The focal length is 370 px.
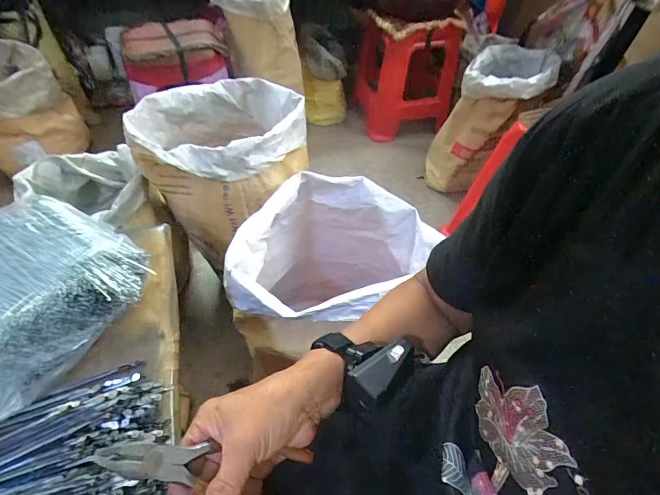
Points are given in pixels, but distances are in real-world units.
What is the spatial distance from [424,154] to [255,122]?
4.551 ft

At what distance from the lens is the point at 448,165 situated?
5.305 feet

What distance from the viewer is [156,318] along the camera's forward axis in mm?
442

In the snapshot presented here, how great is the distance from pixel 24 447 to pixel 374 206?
24.10 inches

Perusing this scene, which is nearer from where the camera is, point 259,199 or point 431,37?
point 259,199

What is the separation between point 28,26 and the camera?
51.93 inches

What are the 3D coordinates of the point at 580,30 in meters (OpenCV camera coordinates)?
(1.033, -0.896, 1.515)

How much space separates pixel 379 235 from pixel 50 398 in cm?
64.6

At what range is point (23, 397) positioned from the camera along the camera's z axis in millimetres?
353

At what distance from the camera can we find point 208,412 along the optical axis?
277mm

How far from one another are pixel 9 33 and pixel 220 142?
100.3 centimetres

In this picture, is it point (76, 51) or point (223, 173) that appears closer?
point (223, 173)

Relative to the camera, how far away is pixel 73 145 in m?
1.45

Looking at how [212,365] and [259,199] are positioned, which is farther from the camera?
[212,365]

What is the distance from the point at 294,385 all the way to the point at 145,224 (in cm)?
70.1

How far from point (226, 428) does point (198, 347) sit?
0.84m

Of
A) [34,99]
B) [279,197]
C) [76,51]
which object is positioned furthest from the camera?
[76,51]

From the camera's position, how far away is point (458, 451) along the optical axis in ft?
0.94

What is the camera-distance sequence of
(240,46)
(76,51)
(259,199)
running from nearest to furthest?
(259,199), (240,46), (76,51)

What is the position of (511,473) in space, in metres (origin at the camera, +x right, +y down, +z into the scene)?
(0.118, 0.147, 0.239)

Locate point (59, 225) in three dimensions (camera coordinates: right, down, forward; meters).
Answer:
(-0.327, -0.026, 0.444)

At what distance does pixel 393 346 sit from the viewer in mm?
315

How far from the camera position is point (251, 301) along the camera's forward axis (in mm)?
576
